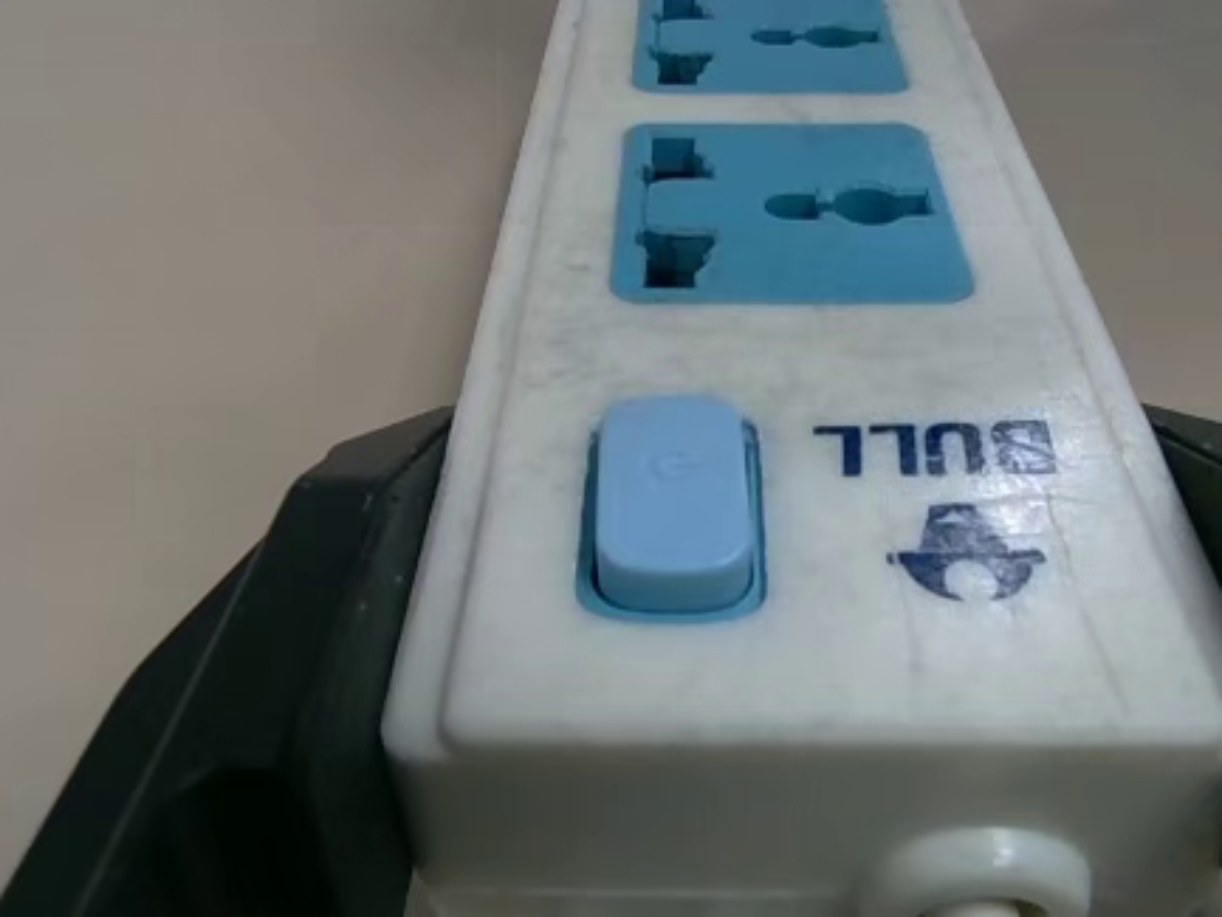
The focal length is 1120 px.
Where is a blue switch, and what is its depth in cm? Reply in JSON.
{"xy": [673, 500], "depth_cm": 7.5}
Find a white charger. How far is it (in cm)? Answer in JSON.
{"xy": [825, 644], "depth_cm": 7.0}
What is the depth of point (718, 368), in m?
0.089
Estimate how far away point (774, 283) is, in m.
0.098
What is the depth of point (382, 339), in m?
0.140
